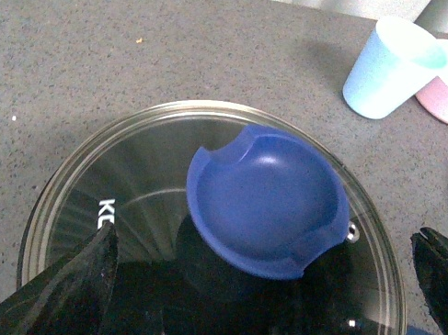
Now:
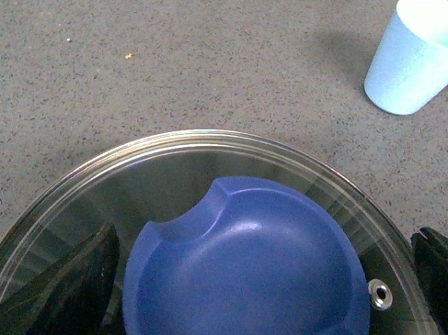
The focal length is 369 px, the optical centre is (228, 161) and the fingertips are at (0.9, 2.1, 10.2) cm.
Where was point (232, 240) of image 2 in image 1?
[254, 168]
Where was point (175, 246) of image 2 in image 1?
[219, 166]
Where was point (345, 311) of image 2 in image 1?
[331, 220]
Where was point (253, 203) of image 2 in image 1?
[269, 144]
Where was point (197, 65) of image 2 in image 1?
[199, 56]
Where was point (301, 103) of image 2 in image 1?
[288, 99]
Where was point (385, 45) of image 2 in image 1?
[364, 57]
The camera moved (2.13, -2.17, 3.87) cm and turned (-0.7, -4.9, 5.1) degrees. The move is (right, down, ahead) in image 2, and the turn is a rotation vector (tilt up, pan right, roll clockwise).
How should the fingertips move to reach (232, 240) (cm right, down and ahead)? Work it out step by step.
In image 1: (254, 168)
Lens distortion: small
Corrected for the turn = (254, 168) rotated by (0.7, 4.9, -5.1) degrees = (286, 160)
Parallax in y = 160 - 240 = -80 px
Pixels from centre = 160 - 161 = -1 px
Depth = (focal length · move down - pixels from centre · move ahead) / parallax = (369 · (-2.17) - (-1) · 3.87) / (-80) = (-800.73 - (-3.87)) / (-80) = -796.86 / (-80) = 10.0 cm
Right of the camera = (x - centre x) · depth / focal length = (232 - 228) · 10.0 / 369 = 0.1 cm
Down from the camera = (y - centre y) · depth / focal length = (240 - 161) · 10.0 / 369 = 2.1 cm
From the fingertips = (right, down, depth) - fingertips = (0.1, 2.1, 10.0) - (0.9, 2.1, 10.2) = (-0.8, 0.0, -0.2) cm
If I closed now, would that point be between the fingertips? yes
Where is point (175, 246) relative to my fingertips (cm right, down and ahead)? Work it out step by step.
In image 1: (219, 166)
Lens distortion: small
Corrected for the turn = (219, 166) rotated by (0.7, 4.9, -5.1) degrees = (251, 161)
Parallax in y = 161 - 246 = -85 px
Pixels from centre = 161 - 161 = 0 px
Depth = (focal length · move down - pixels from centre · move ahead) / parallax = (369 · (-2.17) - 0 · 3.87) / (-85) = (-800.73 - 0) / (-85) = -800.73 / (-85) = 9.4 cm
Right of the camera = (x - centre x) · depth / focal length = (175 - 228) · 9.4 / 369 = -1.4 cm
Down from the camera = (y - centre y) · depth / focal length = (246 - 161) · 9.4 / 369 = 2.2 cm
From the fingertips = (right, down, depth) - fingertips = (-1.4, 2.2, 9.4) - (0.9, 2.1, 10.2) = (-2.3, 0.1, -0.8) cm
If I closed now, would that point be between the fingertips? maybe
